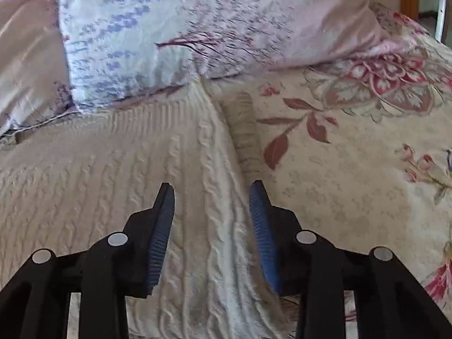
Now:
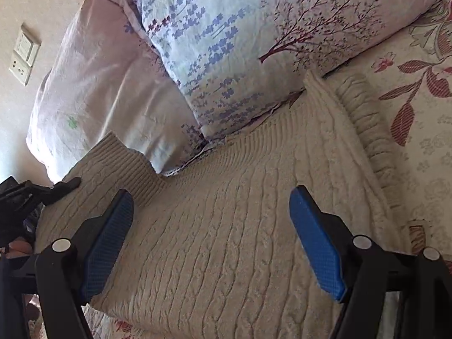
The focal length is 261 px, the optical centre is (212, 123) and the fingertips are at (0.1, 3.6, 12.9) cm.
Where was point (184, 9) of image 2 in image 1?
out of view
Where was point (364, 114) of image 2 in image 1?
[244, 132]
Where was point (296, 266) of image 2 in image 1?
[168, 256]
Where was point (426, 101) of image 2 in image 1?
[302, 139]
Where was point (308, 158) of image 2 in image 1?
[183, 157]
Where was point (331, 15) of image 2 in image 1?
[243, 33]
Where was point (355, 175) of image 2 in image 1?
[227, 185]
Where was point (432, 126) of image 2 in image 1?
[303, 161]
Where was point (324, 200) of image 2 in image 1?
[196, 200]
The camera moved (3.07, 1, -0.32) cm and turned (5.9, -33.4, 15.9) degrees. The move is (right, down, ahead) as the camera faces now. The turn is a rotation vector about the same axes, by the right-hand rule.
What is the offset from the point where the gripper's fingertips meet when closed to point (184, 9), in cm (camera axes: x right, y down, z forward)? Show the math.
Same point in image 1: out of view, so can't triangulate
Depth by eye ≈ 30.1 cm
Right of the camera ≈ -3.4 cm
Down from the camera ≈ -14.1 cm
Offset = (right, down, depth) - fingertips = (-3.4, -14.1, 30.1) - (0.1, 3.6, 12.9) = (-3.5, -17.7, 17.2) cm
Between the fingers? no
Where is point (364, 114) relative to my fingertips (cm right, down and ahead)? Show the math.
Same point in image 1: (244, 132)
Lens distortion: too large to triangulate
Depth by eye ≈ 16.7 cm
Right of the camera ≈ 11.1 cm
Down from the camera ≈ -0.6 cm
Offset = (right, down, depth) - fingertips = (11.1, -0.6, 16.7) - (0.1, 3.6, 12.9) = (11.0, -4.2, 3.8) cm
Between the fingers? no
